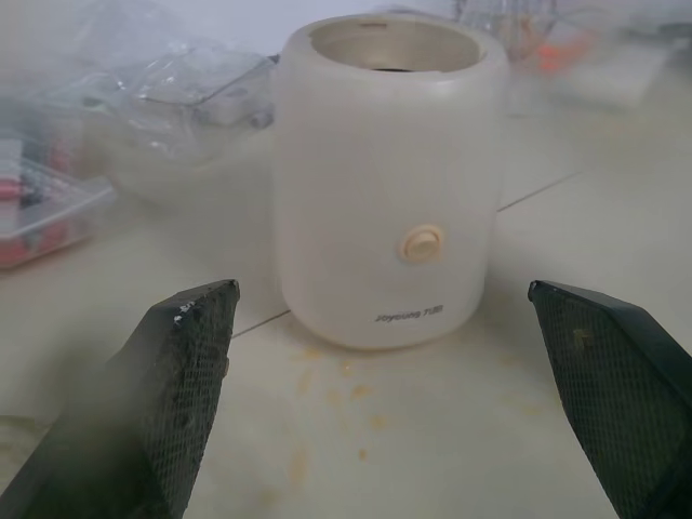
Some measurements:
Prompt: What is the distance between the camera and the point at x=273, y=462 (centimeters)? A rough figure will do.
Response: 20

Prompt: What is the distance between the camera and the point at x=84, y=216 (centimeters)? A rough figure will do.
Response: 31

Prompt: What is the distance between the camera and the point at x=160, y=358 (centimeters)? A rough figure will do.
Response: 6

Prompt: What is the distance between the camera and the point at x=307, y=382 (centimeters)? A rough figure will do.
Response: 23

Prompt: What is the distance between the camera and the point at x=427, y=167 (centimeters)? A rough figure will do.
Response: 18

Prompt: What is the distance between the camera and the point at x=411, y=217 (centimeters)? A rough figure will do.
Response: 19

